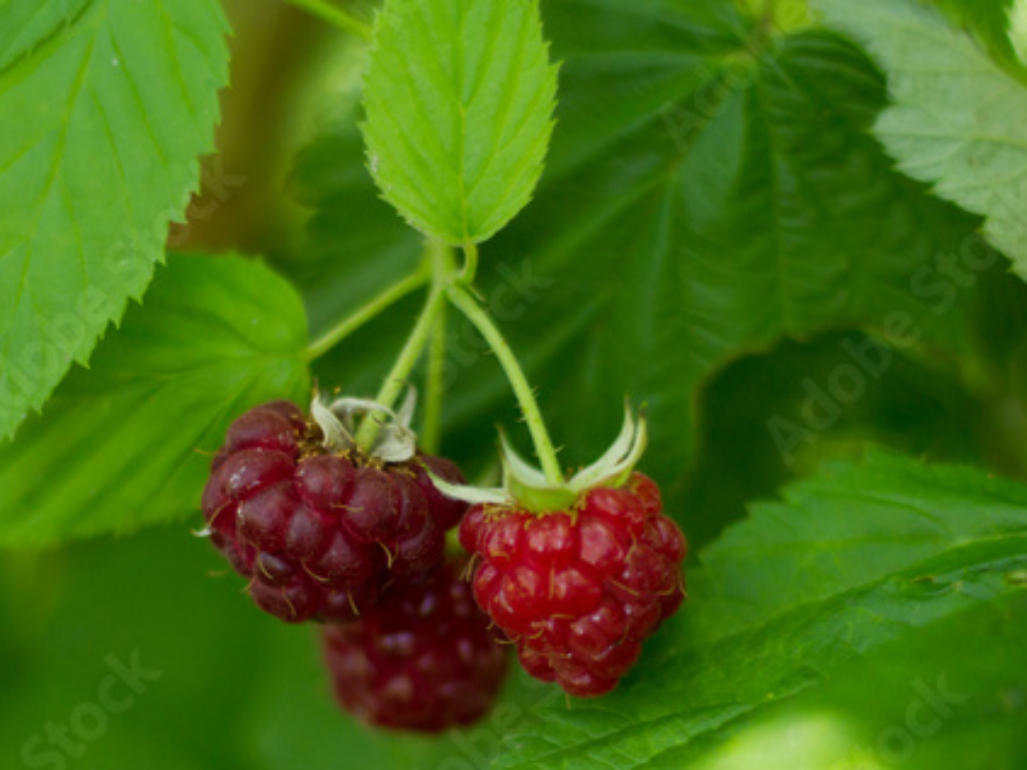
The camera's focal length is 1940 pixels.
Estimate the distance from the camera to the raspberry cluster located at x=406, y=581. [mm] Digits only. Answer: 148
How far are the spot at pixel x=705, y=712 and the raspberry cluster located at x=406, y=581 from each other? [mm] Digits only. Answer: 25
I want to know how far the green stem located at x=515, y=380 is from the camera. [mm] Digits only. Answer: 140
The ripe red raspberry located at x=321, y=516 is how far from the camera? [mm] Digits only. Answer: 141
